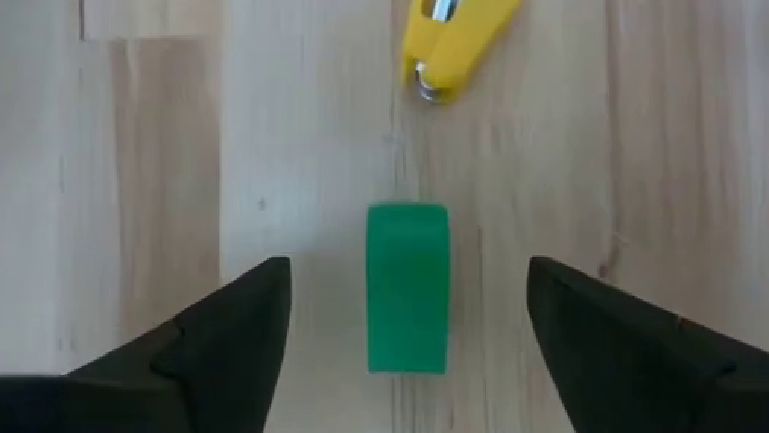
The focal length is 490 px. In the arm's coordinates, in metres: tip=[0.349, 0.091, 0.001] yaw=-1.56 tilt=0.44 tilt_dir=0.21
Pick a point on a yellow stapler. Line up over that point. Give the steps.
Yellow stapler: at (465, 5)
Going straight down, the gripper lands at: (413, 277)
Gap right in the picture ≈ 0.013 m
Gap up in the picture ≈ 0.060 m
Picture right, in the arm's axes = (cos(yaw), sin(yaw)) = (cos(-1.56), sin(-1.56)) = (0.011, -1.000)
Picture up, in the arm's axes = (-sin(yaw), cos(yaw)) = (1.000, 0.011)
Move = gap right × picture right + gap up × picture up = 0.013 × (0.011, -1.000) + 0.060 × (1.000, 0.011) = (0.060, -0.012) m
Goal = tip + move = (0.349, 0.091) + (0.060, -0.012) = (0.409, 0.079) m
Length of the move = √(0.060² + (-0.012)²) = 0.061 m
Lined up before moving (within 0.02 m)? 0.061 ≥ 0.02, so no
